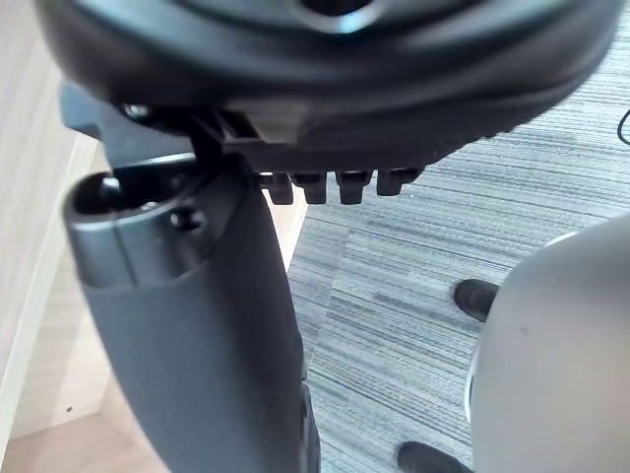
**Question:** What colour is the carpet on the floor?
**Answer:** The carpet is grey with darker streaks.

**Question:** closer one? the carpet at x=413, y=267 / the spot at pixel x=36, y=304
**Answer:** The spot at pixel x=36, y=304

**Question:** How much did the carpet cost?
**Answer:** I can't tell the carpet's price from a photo.

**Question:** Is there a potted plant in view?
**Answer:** No, there isn't one.

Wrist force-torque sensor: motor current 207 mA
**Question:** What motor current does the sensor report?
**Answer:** The reported motor current is 207 mA.

